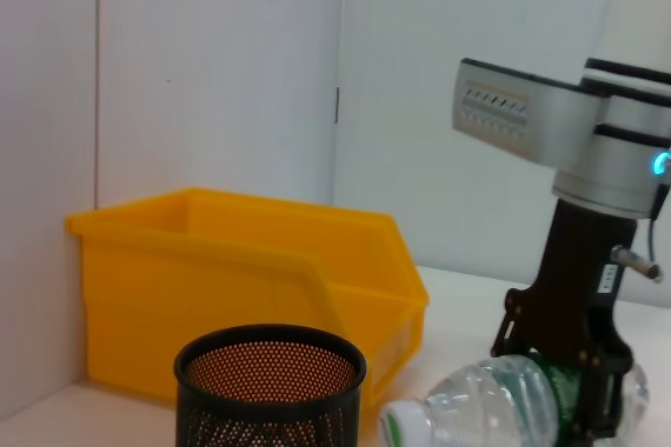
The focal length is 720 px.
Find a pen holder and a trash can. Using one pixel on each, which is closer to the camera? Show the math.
Pen holder: pixel (268, 389), depth ≈ 34.0 cm
Trash can: pixel (237, 284), depth ≈ 43.1 cm
Comparison: 34.0 < 43.1
Closer: pen holder
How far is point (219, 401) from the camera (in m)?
0.27
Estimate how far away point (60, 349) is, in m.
0.48
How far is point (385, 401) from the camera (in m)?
0.50
